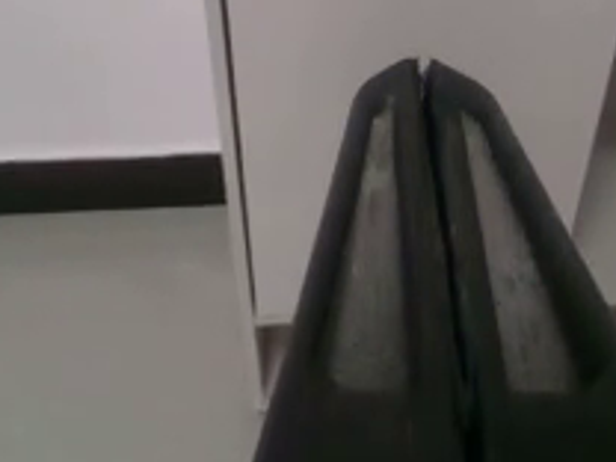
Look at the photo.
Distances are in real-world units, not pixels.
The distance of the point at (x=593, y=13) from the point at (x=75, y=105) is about 60.9 cm.
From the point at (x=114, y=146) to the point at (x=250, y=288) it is 36.6 cm.
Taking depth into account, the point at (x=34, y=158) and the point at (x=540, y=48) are 65.0 cm apart.
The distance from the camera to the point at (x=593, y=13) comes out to 63.3 cm.
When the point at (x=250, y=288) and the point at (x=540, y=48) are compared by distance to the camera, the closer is the point at (x=540, y=48).
